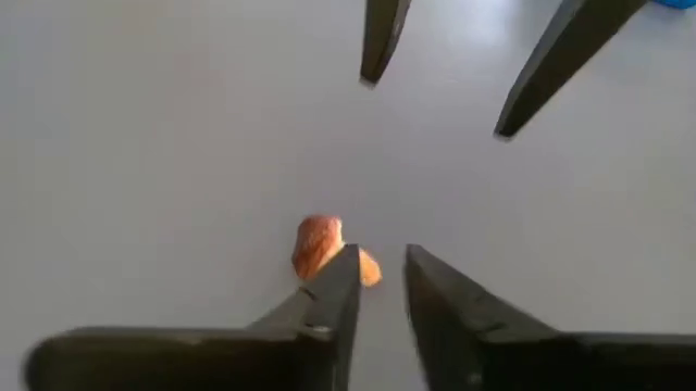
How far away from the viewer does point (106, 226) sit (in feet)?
0.46

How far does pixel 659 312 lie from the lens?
0.16m

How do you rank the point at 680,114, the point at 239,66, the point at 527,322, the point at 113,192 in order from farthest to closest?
the point at 680,114 → the point at 239,66 → the point at 113,192 → the point at 527,322

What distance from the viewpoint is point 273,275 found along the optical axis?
0.14 metres

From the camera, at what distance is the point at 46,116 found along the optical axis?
0.16m

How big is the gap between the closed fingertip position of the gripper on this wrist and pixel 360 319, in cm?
3.9

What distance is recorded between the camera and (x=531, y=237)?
0.17 m

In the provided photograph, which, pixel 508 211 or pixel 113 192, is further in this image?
pixel 508 211

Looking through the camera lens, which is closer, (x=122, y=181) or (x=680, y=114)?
(x=122, y=181)

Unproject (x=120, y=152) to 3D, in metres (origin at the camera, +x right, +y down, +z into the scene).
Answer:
(-0.105, -0.021, 0.159)

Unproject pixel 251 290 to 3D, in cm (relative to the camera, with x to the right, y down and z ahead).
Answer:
(-3.9, 3.6, 13.6)

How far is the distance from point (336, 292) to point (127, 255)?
106mm

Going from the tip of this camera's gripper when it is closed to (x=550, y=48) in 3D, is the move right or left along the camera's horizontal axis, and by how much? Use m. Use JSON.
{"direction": "right", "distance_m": 0.040}

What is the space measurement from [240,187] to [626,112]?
25.0cm

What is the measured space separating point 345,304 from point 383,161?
0.12 metres

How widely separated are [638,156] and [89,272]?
11.34 inches

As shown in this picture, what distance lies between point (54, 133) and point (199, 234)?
86 mm

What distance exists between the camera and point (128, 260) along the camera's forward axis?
0.14m

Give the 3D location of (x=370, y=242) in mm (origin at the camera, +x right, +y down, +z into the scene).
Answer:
(8, 19, 154)

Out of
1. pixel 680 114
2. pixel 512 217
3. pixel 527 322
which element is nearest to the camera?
pixel 527 322

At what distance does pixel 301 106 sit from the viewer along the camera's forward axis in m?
0.19

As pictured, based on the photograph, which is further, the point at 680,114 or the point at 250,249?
the point at 680,114

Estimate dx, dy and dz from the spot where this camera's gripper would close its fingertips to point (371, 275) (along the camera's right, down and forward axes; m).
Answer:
(-0.002, 0.012, 0.032)

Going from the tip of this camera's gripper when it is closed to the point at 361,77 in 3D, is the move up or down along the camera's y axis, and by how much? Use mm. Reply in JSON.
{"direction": "up", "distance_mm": 56}

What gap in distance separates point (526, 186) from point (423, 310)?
0.428 feet

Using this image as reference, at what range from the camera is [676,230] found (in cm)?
18.5

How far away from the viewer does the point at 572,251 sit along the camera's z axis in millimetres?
168
